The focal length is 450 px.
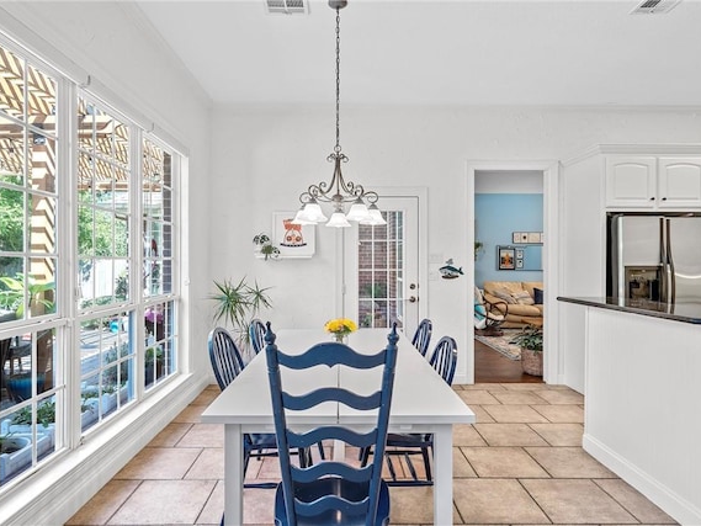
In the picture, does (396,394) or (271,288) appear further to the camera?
(271,288)

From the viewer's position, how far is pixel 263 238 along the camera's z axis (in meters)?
4.62

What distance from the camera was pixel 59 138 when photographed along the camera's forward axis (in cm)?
223

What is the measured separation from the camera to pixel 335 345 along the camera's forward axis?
1480 mm

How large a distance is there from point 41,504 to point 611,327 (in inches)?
125

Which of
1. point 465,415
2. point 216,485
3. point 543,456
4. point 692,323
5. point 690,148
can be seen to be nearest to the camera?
point 465,415

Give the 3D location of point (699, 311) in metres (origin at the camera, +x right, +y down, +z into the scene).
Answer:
(1.82, 0.25, 2.37)

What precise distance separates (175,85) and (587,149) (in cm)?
373

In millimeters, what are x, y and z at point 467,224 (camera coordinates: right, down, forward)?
(1230, -402, 4730)

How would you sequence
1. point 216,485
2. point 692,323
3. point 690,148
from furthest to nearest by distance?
point 690,148, point 216,485, point 692,323

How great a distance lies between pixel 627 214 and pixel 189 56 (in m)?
4.01

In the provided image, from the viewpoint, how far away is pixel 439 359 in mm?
2486

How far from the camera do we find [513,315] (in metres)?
8.03

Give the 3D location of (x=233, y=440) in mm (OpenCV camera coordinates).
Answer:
(-429, 649, 1627)

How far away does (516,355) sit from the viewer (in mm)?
6037

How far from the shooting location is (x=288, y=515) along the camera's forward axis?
1.45 m

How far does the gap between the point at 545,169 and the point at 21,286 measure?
4.63 metres

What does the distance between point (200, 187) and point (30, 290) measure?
97.6 inches

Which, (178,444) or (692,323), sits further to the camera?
(178,444)

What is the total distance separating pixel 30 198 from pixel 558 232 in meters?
4.54

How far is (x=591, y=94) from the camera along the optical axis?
4331mm

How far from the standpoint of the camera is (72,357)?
2317 mm

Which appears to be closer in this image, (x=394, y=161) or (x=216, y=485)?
(x=216, y=485)
